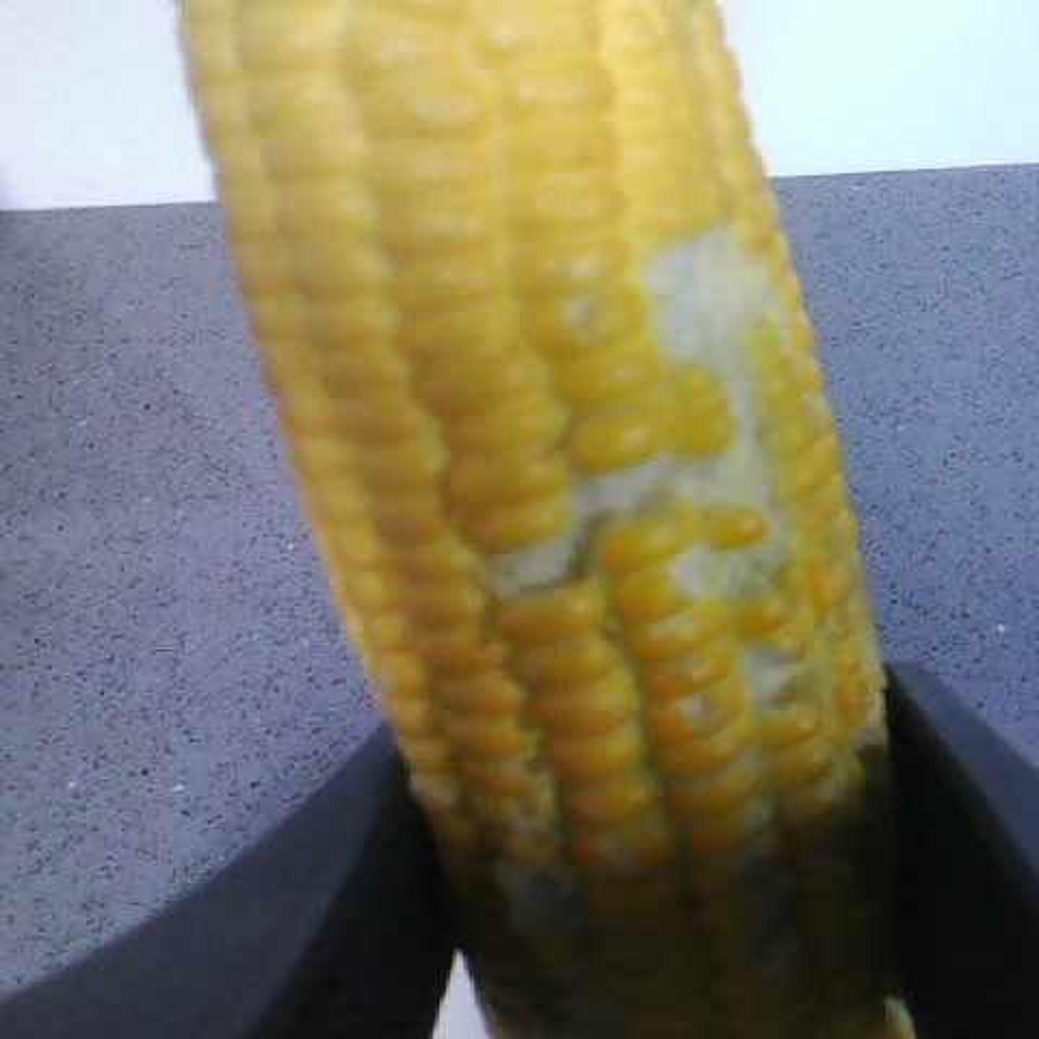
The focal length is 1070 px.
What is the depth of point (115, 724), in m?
0.414
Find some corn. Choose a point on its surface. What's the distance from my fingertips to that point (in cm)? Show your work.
Where the fingertips would meet: pixel (664, 745), depth: about 12.0 cm
Corn: pixel (535, 336), depth: about 7.5 cm
Forward = object depth - fingertip depth = 7.5 - 12.0 = -4.5 cm
Right of the fingertips: about -0.9 cm
Down from the fingertips: about -4.0 cm
Total distance = sqrt(forward^2 + right^2 + down^2) = sqrt((-4.5)^2 + (-0.9)^2 + (-4.0)^2) = 6.1 cm
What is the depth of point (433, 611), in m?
0.082
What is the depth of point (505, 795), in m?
0.088
